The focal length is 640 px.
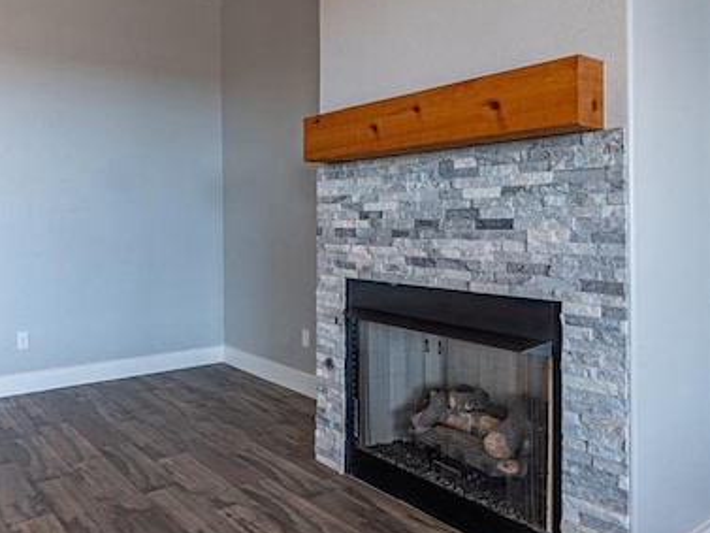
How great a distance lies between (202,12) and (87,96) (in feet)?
3.87

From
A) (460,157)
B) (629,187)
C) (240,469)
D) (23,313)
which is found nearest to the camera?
(629,187)

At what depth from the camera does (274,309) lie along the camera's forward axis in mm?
4330

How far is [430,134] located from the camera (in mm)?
2267

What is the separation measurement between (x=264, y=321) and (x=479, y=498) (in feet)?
7.64

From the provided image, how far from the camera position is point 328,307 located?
9.78ft

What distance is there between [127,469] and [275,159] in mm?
2203

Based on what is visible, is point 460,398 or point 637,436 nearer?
point 637,436

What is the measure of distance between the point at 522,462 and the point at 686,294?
0.75 m

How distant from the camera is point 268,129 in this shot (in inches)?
169

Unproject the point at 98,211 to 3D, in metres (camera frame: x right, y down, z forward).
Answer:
(-1.77, -0.38, 4.20)

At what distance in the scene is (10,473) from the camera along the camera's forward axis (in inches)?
107

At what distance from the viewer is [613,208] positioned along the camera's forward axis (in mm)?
1956

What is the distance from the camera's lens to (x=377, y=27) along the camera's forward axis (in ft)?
8.59

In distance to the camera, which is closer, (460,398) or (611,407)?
(611,407)

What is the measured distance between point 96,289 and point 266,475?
2082mm

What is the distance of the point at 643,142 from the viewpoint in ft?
6.45

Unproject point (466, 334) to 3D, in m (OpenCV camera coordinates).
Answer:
(0.37, 0.23, 2.34)

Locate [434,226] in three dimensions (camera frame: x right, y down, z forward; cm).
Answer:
(29, -15, 246)

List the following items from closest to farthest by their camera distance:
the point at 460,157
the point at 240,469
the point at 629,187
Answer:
1. the point at 629,187
2. the point at 460,157
3. the point at 240,469

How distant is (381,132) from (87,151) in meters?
2.56

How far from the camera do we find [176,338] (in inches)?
183

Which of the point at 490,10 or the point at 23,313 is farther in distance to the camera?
the point at 23,313
